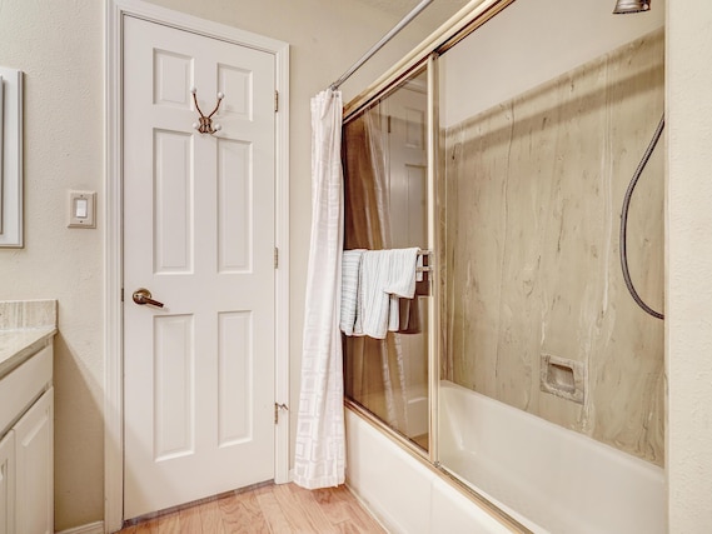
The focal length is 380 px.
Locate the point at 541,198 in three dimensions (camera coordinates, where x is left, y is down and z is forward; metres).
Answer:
(-0.81, -0.30, 1.65)

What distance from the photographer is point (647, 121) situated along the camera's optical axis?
128 cm

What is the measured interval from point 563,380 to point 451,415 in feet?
1.66

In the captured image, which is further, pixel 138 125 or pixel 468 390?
pixel 468 390

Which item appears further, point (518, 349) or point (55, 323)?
point (518, 349)

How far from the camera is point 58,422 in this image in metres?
1.50

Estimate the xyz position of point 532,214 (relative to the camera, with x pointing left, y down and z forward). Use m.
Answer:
(-0.79, -0.24, 1.69)

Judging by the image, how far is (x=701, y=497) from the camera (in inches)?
23.1

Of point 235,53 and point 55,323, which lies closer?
point 55,323

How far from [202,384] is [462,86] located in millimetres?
1905

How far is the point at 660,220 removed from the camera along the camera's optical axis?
4.10 ft

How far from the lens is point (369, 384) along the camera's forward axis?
5.96 ft

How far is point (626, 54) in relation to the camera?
53.0 inches

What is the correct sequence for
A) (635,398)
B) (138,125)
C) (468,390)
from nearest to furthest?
(635,398) < (138,125) < (468,390)

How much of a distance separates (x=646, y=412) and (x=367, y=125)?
1.57 meters

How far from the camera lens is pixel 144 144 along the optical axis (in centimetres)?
161

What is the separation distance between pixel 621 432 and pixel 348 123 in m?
1.72

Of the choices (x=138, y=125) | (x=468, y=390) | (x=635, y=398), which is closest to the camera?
(x=635, y=398)

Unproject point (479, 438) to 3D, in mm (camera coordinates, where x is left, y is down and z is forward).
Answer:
(-571, 788, 1747)

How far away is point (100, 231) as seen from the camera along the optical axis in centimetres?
155

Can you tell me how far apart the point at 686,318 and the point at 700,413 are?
15 cm

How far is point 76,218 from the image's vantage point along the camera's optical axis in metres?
1.51

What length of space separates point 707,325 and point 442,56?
115 cm
